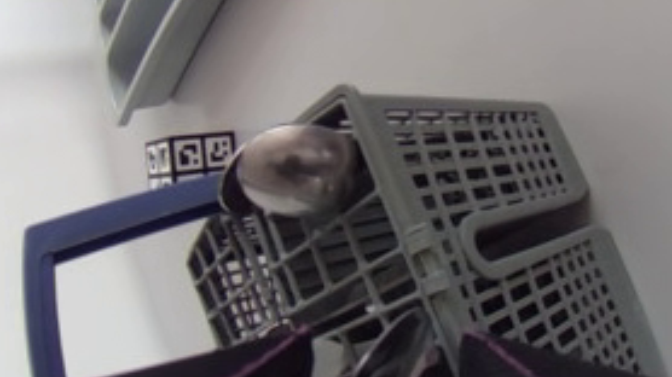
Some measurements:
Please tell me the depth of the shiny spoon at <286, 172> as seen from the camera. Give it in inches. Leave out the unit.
5.9
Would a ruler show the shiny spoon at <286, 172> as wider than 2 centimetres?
yep
